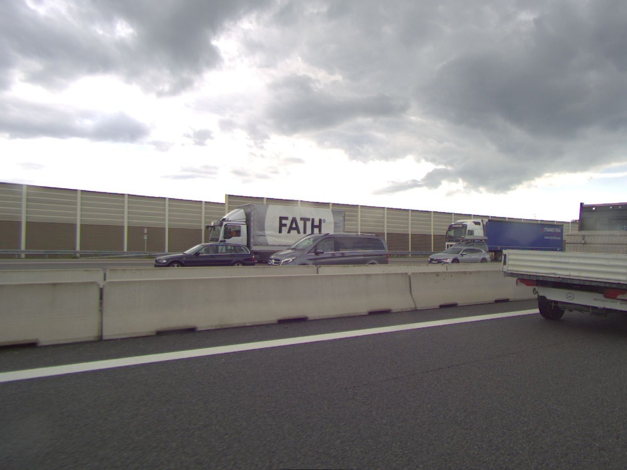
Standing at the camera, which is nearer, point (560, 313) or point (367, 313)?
point (560, 313)

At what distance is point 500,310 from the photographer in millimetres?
5728

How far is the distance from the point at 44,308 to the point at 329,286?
458cm

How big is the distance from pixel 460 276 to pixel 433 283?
296cm

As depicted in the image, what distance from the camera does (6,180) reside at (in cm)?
3228

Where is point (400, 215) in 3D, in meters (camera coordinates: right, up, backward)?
(11.14, 2.41, -49.19)

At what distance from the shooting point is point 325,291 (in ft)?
24.6

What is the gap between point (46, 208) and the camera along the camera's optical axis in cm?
3404

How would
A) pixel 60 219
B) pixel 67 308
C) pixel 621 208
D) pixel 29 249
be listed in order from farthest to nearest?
pixel 60 219
pixel 29 249
pixel 621 208
pixel 67 308

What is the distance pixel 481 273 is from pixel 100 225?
3837cm

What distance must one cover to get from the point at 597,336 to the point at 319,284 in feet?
14.3

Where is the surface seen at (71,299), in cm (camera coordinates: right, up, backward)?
(-338, -86, -539)

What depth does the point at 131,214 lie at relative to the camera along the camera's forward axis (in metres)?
38.5

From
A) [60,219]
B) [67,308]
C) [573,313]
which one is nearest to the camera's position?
[573,313]

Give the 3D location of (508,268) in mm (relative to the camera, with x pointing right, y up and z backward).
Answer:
(2648, -441, -5212)

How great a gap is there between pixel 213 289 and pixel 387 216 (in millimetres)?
43234

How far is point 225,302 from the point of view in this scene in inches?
255

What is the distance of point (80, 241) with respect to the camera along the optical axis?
35505 millimetres

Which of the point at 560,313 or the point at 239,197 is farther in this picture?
the point at 239,197

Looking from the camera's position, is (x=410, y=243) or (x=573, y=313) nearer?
(x=573, y=313)

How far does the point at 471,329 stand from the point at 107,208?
1507 inches

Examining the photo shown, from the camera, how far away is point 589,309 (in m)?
5.18

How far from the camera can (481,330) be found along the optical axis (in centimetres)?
630
